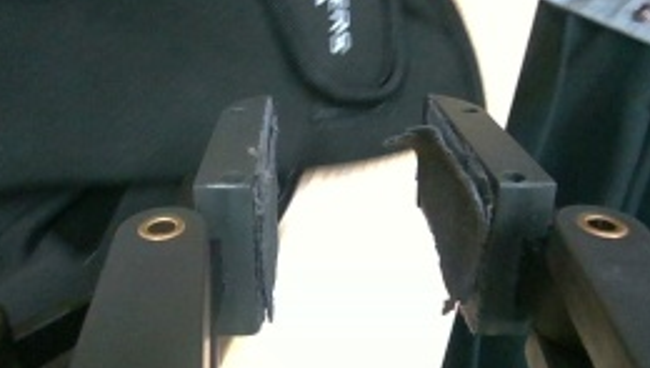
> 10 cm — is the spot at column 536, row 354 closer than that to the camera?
yes
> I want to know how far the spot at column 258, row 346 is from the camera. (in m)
0.148 m
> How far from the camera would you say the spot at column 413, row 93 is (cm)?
17.0 cm
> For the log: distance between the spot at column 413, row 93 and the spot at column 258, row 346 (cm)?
8.8 cm
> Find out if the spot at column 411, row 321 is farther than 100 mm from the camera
yes
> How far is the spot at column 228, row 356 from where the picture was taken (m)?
0.145 m
